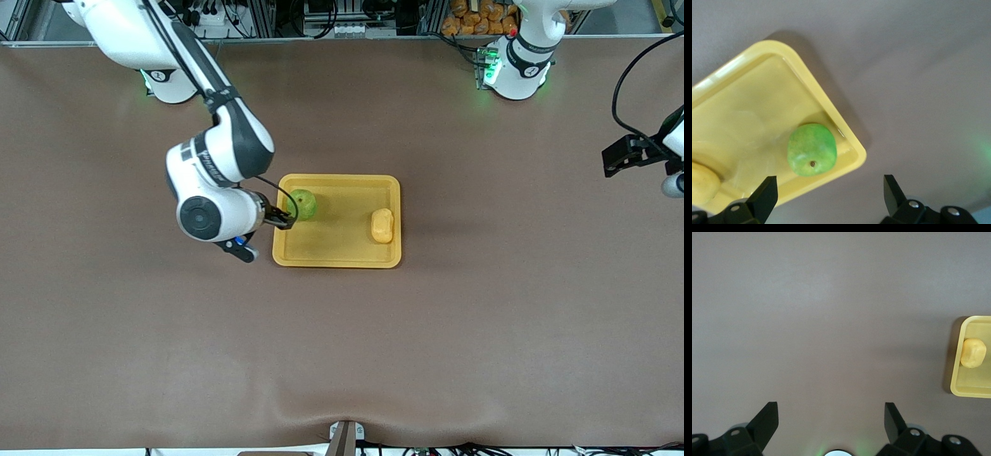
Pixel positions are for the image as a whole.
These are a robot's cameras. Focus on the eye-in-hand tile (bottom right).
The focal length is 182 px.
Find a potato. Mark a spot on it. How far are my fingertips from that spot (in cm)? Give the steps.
Where the fingertips would meet: at (831, 414), depth ≈ 16.4 cm
Potato: at (973, 352), depth ≈ 53.2 cm
Ahead = object depth - fingertip depth = 53.2 - 16.4 = 36.8 cm
Right of the fingertips ≈ 39.6 cm
Down from the fingertips ≈ -4.2 cm
Distance = √(ahead² + right² + down²) = √(36.8² + 39.6² + (-4.2)²) = 54.2 cm
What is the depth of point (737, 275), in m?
0.59
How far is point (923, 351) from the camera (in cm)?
58.8
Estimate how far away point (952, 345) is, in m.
0.57
